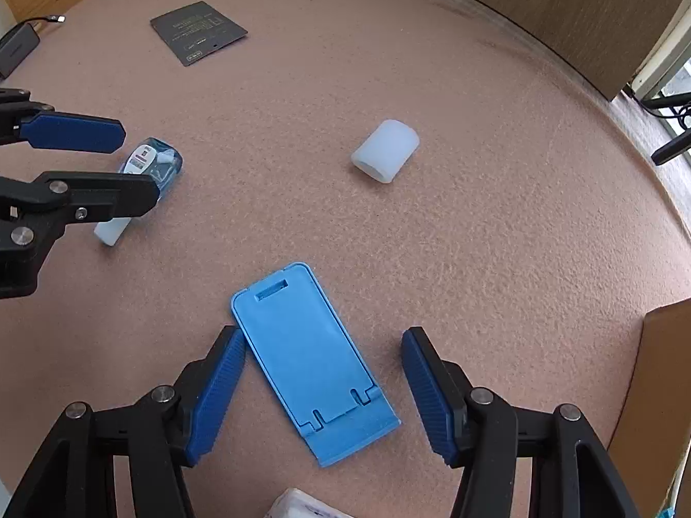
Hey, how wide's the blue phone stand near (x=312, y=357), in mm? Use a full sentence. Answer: The width across the blue phone stand near (x=312, y=357) works out to 36 mm.
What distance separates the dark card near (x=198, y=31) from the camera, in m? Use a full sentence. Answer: The dark card near (x=198, y=31) appears at a camera distance of 0.182 m.
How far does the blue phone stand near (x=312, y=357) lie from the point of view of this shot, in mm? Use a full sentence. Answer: The blue phone stand near (x=312, y=357) has a depth from the camera of 116 mm.
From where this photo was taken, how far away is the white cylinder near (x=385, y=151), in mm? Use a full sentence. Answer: The estimated depth of the white cylinder near (x=385, y=151) from the camera is 139 mm.
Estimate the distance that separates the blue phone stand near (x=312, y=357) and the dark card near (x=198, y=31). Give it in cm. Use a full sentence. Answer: Measured in 3D, the distance from the blue phone stand near (x=312, y=357) to the dark card near (x=198, y=31) is 23.2 cm.
